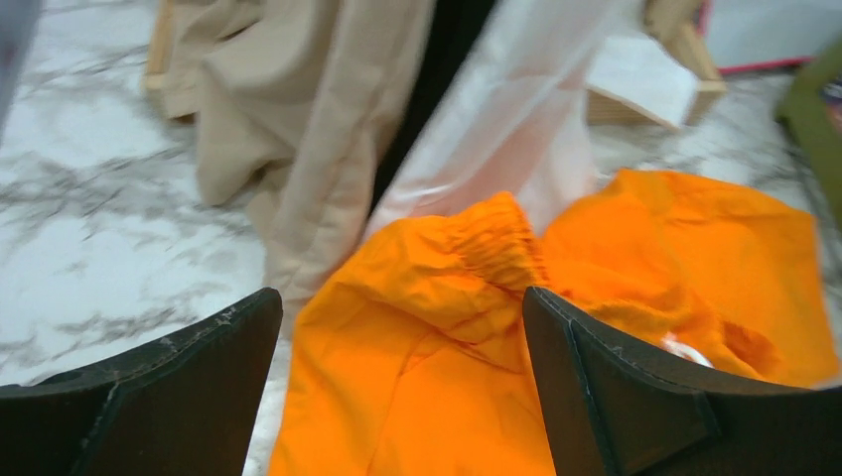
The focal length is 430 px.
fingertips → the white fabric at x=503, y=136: 13 cm
